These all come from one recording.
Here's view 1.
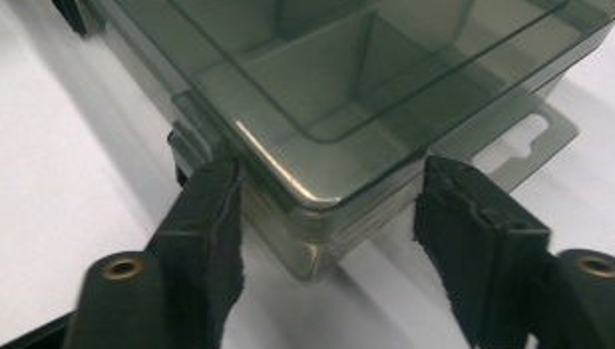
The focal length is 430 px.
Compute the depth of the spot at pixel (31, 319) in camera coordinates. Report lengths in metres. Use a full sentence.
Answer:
From the viewpoint of this photo, the spot at pixel (31, 319) is 0.114 m away.
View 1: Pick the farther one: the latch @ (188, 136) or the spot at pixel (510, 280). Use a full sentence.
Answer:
Seen from the camera, of the latch @ (188, 136) and the spot at pixel (510, 280) the further one is the latch @ (188, 136).
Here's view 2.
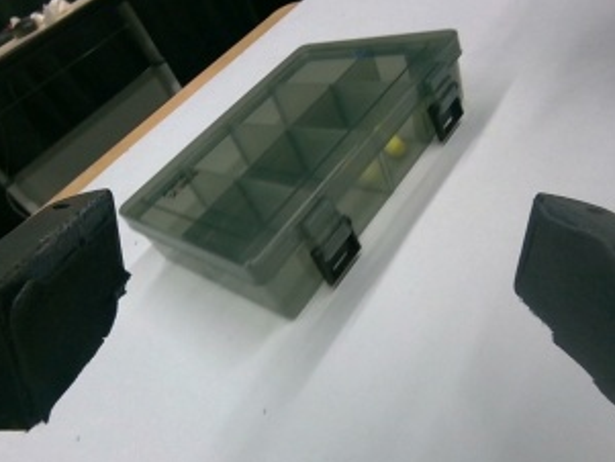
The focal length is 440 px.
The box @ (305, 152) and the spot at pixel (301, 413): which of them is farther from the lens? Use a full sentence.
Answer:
Out of the box @ (305, 152) and the spot at pixel (301, 413), the one further from the camera is the box @ (305, 152).
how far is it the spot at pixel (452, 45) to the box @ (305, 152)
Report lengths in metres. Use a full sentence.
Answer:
Measured point to point, the spot at pixel (452, 45) and the box @ (305, 152) are 0.107 m apart.
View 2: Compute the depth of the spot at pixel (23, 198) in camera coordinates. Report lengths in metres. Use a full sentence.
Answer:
The estimated depth of the spot at pixel (23, 198) from the camera is 1.492 m.
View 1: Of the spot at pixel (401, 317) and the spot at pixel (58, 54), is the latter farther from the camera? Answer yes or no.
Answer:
yes
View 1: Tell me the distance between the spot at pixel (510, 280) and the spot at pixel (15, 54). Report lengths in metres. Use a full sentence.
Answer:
The estimated distance from the spot at pixel (15, 54) to the spot at pixel (510, 280) is 0.198 m.
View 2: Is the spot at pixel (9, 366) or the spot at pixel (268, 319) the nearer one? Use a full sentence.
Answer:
Comparing how far the spot at pixel (9, 366) and the spot at pixel (268, 319) are from the camera, the nearer is the spot at pixel (9, 366).
